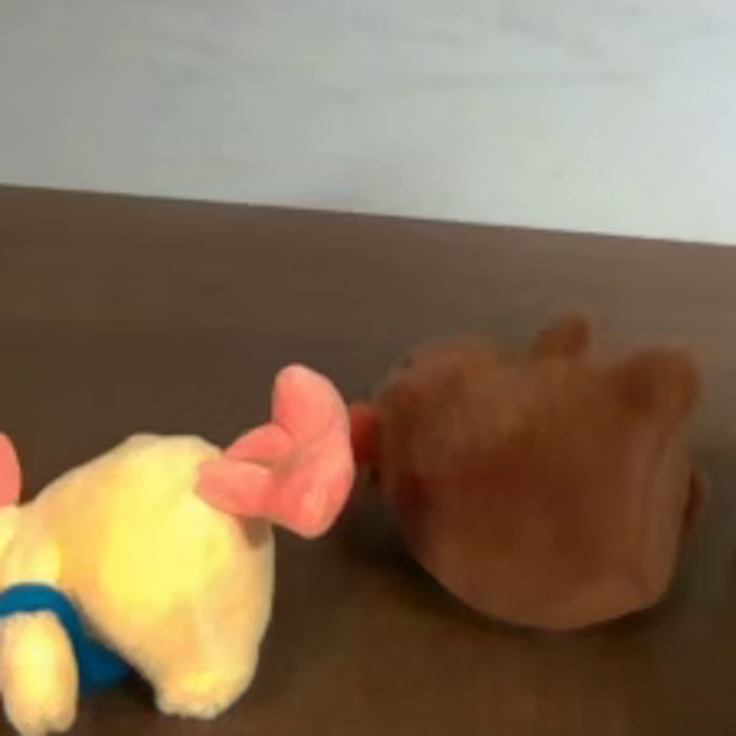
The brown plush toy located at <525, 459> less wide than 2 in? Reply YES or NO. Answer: NO
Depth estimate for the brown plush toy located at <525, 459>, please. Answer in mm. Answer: Close to 327 mm.
